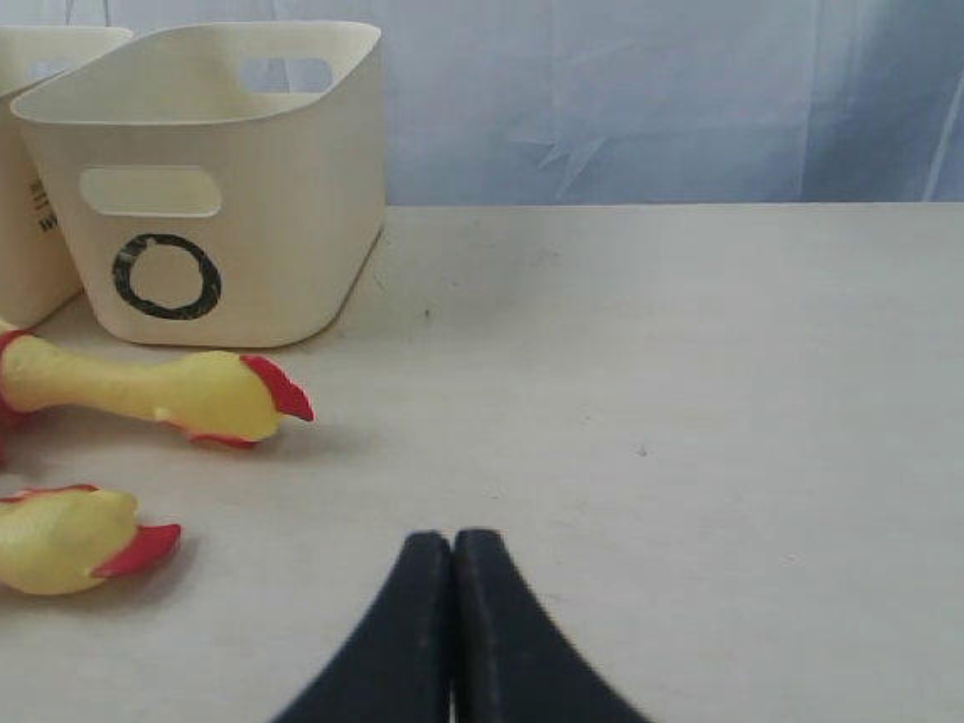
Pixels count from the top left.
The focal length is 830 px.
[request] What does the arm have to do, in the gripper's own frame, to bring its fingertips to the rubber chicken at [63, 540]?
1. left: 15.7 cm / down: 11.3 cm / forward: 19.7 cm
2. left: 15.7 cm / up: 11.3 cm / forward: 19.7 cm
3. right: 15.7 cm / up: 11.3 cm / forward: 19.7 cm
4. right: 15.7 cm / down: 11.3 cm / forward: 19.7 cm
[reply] 1.
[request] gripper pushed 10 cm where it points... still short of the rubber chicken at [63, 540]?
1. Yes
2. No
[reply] 1.
